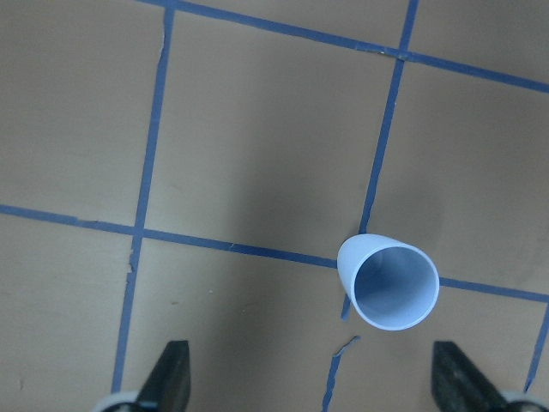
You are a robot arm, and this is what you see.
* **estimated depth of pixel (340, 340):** 45.8 cm.
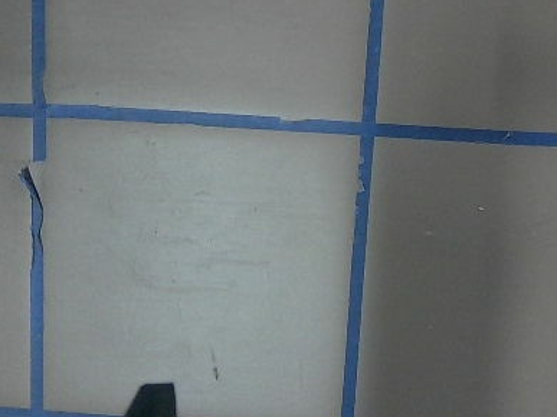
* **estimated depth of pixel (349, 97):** 47.4 cm.
